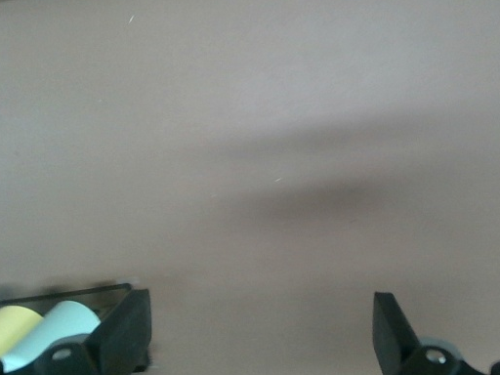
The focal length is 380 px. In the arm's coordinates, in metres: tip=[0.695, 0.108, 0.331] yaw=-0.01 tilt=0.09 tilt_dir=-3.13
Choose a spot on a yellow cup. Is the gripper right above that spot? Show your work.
Yellow cup: at (11, 322)
Going straight down, the gripper lands at: (302, 179)
Error right in the image ≈ -0.337 m
Error up in the image ≈ -0.154 m
Image right, in the arm's axes = (cos(yaw), sin(yaw)) = (cos(-0.01), sin(-0.01)) = (1.000, -0.010)
Image up, in the arm's axes = (-sin(yaw), cos(yaw)) = (0.010, 1.000)
Move = error right × image right + error up × image up = -0.337 × (1.000, -0.010) + (-0.154) × (0.010, 1.000) = (-0.339, -0.151) m
Goal = tip + move = (0.695, 0.108) + (-0.339, -0.151) = (0.356, -0.043) m
Length of the move = √((-0.339)² + (-0.151)²) = 0.371 m
Lined up (within 0.02 m)? 0.371 ≥ 0.02, so no
